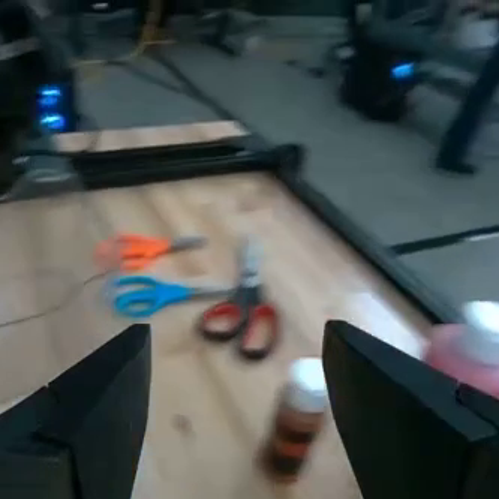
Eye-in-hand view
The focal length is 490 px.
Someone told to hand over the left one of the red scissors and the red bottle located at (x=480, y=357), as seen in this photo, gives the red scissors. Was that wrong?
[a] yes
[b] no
[b]
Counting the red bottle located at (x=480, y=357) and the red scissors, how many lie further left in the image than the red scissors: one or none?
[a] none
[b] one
[a]
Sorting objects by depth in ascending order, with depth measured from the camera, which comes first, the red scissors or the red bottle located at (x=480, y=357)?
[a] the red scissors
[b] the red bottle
[b]
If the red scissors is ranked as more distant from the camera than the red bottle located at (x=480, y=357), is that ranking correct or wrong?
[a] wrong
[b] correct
[b]
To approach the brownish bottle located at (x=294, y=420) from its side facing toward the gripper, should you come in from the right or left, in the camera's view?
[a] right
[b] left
[b]
